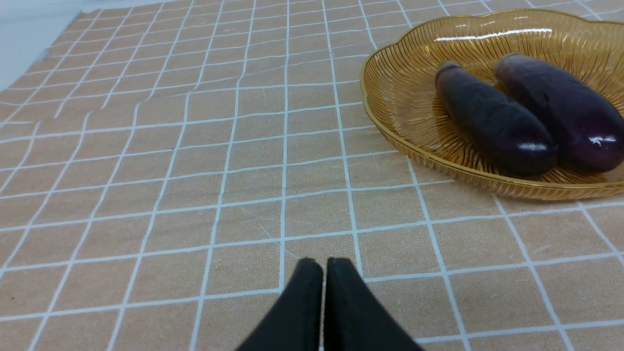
Give me the depth of pixel <308, 163>.
34.5 cm
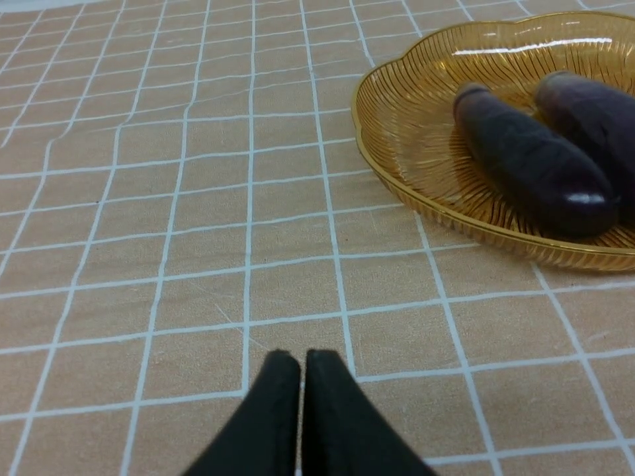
Give me the depth of pixel <189, 326>.
28.9 cm
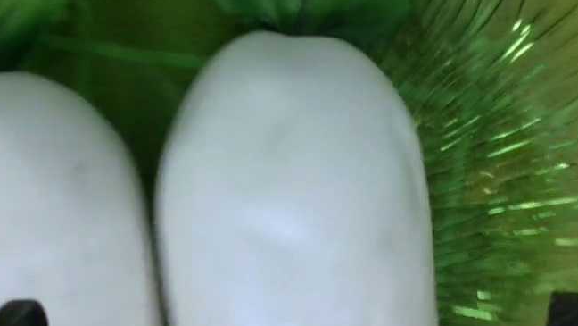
Give me the depth of pixel <462, 283>.
18.4 cm
